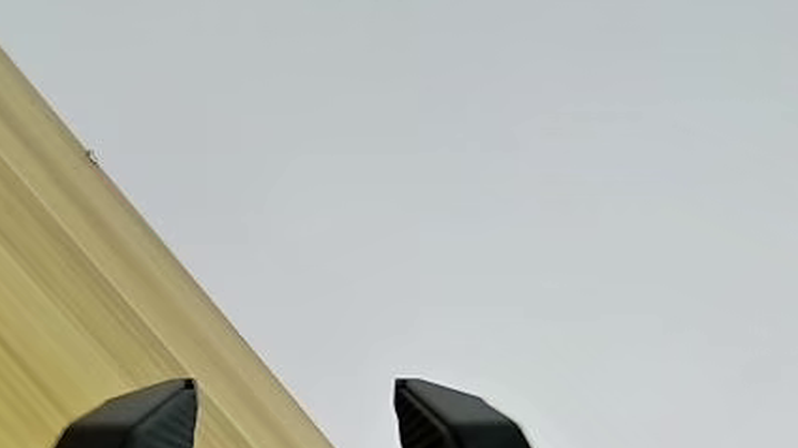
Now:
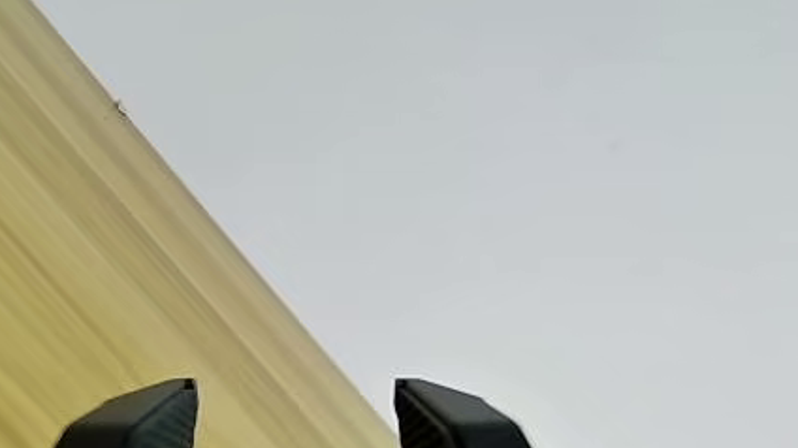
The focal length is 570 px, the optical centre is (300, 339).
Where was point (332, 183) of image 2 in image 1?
[300, 234]
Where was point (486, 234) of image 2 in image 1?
[450, 287]
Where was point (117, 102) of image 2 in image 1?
[88, 150]
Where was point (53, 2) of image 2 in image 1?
[27, 53]
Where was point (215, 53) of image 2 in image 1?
[187, 107]
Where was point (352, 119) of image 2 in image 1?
[320, 173]
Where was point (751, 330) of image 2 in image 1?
[706, 385]
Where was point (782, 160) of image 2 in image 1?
[730, 223]
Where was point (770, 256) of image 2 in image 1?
[722, 314]
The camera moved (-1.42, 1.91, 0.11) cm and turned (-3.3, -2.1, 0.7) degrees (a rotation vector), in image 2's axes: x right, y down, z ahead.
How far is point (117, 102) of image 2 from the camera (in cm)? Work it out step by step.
Same point in image 1: (88, 150)
Lens distortion: small
Corrected for the turn = (88, 150) rotated by (3.3, 2.1, -0.7) degrees = (105, 118)
Disparity in y = 118 − 102 = 16 px
Pixels from centre = 118 − 339 = -221 px
Depth = (focal length × move down − pixels from centre × move ahead) ÷ disparity = (570 × 1.91 − (-221) × 0.11) ÷ 16 = (1088.7 − (-24.31)) ÷ 16 = 1113.01 ÷ 16 = 69.6 cm
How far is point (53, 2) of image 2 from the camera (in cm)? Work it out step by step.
Same point in image 1: (27, 53)
Lens distortion: small
Corrected for the turn = (27, 53) rotated by (3.3, 2.1, -0.7) degrees = (41, 19)
Disparity in y = 19 − 2 = 17 px
Pixels from centre = 19 − 339 = -320 px
Depth = (focal length × move down − pixels from centre × move ahead) ÷ disparity = (570 × 1.91 − (-320) × 0.11) ÷ 17 = (1088.7 − (-35.2)) ÷ 17 = 1123.9 ÷ 17 = 66.1 cm
